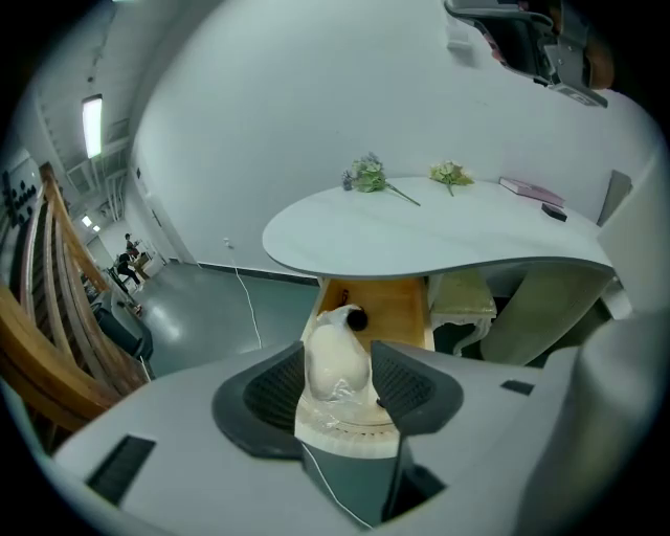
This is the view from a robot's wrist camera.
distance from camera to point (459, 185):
399 mm
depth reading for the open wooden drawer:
376 mm
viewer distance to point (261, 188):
829 mm
